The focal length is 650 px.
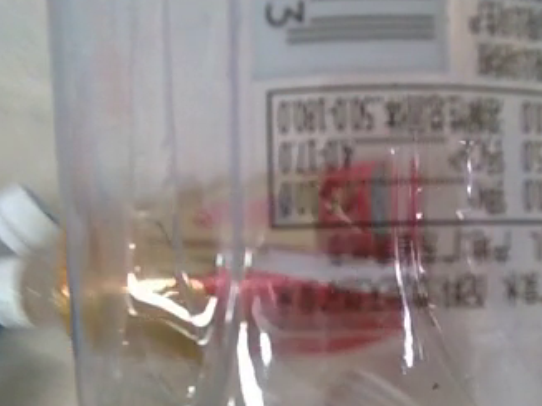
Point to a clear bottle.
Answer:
(358, 285)

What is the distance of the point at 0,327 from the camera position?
11.81 inches

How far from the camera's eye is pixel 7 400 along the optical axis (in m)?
0.30

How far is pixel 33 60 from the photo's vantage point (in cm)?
41.5

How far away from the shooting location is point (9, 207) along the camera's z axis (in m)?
0.30

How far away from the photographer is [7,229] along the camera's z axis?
0.30 m

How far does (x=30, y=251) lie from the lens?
0.29m
